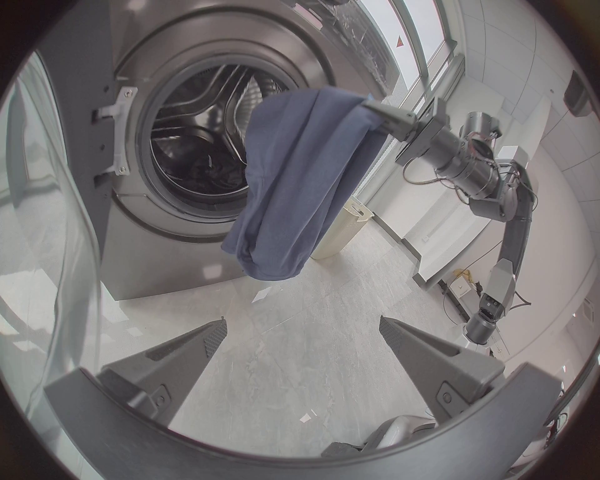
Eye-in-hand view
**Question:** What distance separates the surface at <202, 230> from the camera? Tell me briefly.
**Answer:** 332 millimeters or so.

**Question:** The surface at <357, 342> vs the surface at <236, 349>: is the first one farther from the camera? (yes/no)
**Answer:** yes

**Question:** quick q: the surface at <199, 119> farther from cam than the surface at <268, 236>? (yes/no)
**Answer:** yes

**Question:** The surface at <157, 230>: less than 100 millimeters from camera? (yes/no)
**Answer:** no

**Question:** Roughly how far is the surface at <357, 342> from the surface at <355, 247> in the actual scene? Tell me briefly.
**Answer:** About 818 millimeters.

